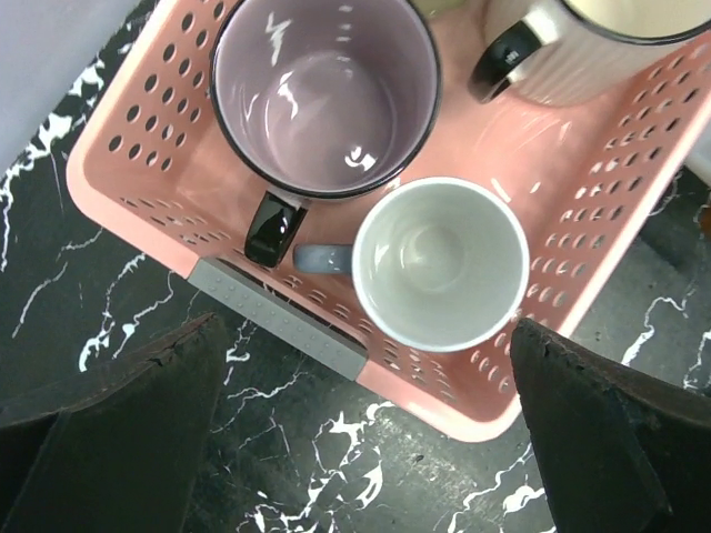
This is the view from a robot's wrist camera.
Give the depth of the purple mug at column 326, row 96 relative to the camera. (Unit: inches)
10.4 in
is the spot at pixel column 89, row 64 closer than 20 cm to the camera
no
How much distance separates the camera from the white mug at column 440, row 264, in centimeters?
26.3 cm
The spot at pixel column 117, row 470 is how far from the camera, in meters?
0.088 m
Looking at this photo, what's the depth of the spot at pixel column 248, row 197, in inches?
10.7 in
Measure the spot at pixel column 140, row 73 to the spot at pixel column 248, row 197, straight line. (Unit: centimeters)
9.0 cm
